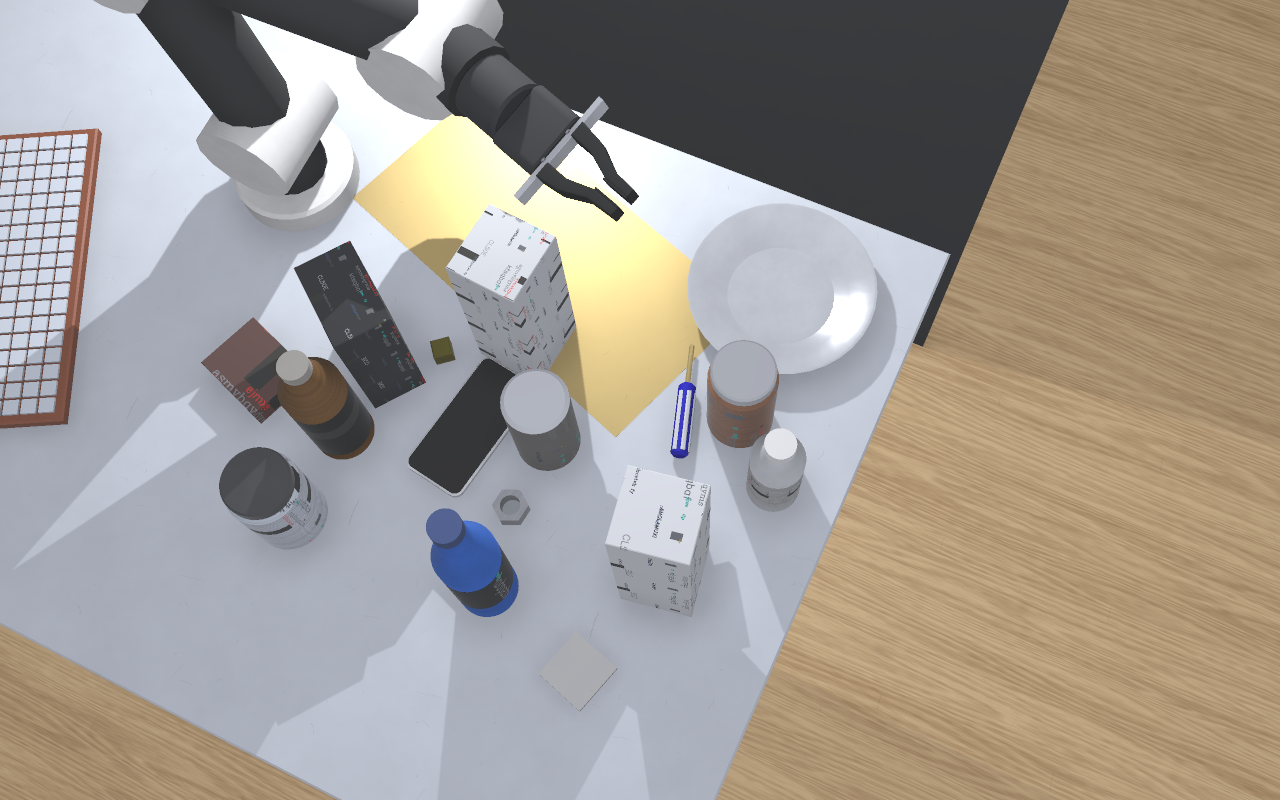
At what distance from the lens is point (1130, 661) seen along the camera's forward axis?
201.2 cm

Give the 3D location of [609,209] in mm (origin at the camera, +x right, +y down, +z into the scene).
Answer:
(-27, -171, 1124)

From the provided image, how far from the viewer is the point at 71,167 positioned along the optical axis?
1.41 metres

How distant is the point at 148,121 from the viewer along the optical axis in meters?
1.45

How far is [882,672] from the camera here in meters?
2.02

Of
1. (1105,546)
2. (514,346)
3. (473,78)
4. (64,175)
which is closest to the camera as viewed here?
(473,78)

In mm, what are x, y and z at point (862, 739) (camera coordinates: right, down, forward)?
(354, 540, 1988)

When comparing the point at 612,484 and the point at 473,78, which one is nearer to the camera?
the point at 473,78

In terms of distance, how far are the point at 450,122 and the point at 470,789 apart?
733 millimetres

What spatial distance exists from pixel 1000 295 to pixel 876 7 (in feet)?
2.92

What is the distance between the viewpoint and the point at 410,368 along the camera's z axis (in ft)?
4.17

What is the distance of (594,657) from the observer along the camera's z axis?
1.20m

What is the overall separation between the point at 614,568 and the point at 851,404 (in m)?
0.34

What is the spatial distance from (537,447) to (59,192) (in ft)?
2.14

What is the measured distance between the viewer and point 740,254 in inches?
53.02

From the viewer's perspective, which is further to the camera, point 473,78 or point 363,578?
point 363,578

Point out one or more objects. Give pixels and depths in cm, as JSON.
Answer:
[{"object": "bottle", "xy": [324, 405], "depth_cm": 117.0}, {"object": "plate", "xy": [783, 285], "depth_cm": 133.4}]

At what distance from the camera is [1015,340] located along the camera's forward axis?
2.22 metres
